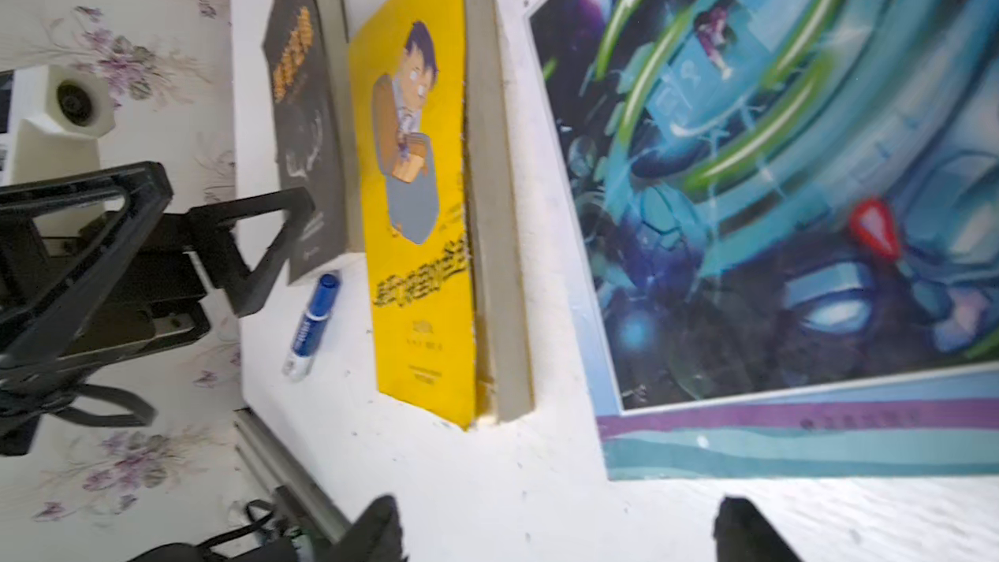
### Poking the black book at [304, 114] so it drifts toward the white-blue swirl book at [891, 106]: right or left side, as the camera sees it?
left

### Pulled directly away from the camera, would the yellow cartoon-man book at [422, 180] lead the way ahead of the black book at [304, 114]?
no

### If a curtain were drawn across the photo starting from the right edge, would the white-blue swirl book at [891, 106] be hidden before the centre is?
yes

### If the black book at [304, 114] were pushed to the right in the image, would it end up nearer the photo's centre?
yes

### With view-space z negative in front of the camera, would the yellow cartoon-man book at [422, 180] or the black book at [304, 114] have a z of smaller magnitude? Answer the yellow cartoon-man book at [422, 180] or the black book at [304, 114].
the yellow cartoon-man book

